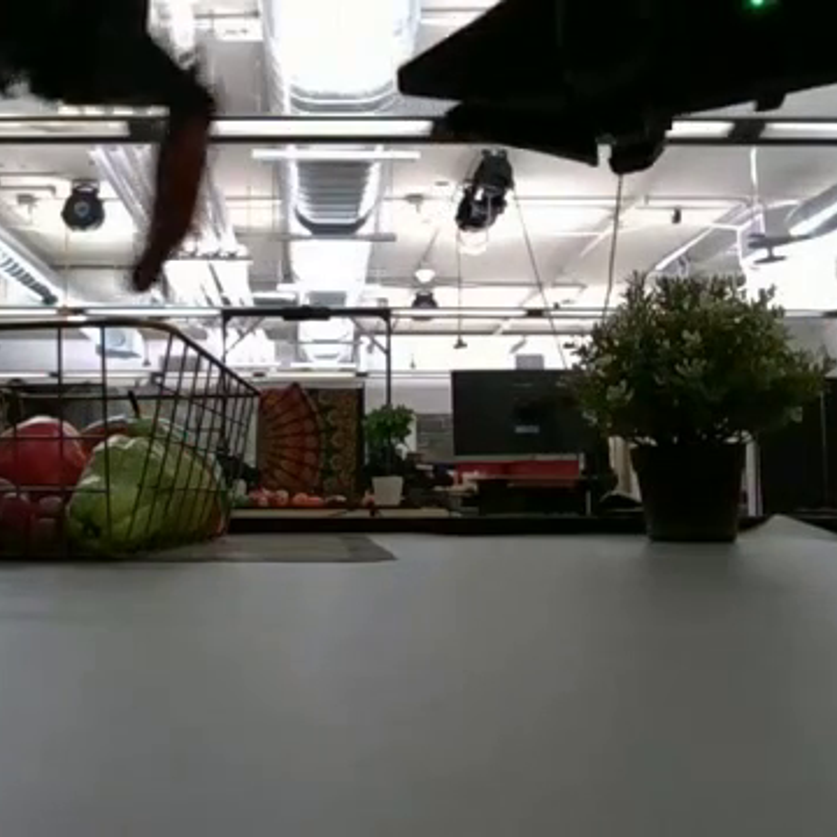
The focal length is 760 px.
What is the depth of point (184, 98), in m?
0.415
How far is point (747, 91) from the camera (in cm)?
30.0
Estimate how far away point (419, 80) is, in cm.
32.2
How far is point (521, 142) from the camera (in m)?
0.378
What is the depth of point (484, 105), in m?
0.381
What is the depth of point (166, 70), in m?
0.401
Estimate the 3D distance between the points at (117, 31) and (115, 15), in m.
0.006
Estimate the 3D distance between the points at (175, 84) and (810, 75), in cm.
29.4
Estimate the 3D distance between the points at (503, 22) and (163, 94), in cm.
18.9
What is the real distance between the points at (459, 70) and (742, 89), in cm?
11.1
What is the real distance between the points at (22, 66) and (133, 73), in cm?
5.4
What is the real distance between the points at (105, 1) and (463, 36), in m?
0.148
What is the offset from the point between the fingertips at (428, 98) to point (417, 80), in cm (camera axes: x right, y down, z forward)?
-1.0, 0.7, -3.7
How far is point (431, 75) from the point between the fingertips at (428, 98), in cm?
4.2
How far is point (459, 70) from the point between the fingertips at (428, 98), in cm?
5.1
